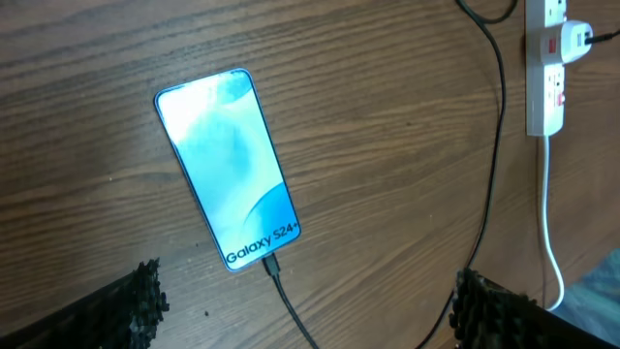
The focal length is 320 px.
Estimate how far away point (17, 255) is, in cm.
20.5
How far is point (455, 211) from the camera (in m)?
0.42
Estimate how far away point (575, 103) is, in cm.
53.6
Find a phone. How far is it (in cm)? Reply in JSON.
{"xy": [209, 111], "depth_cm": 24.2}
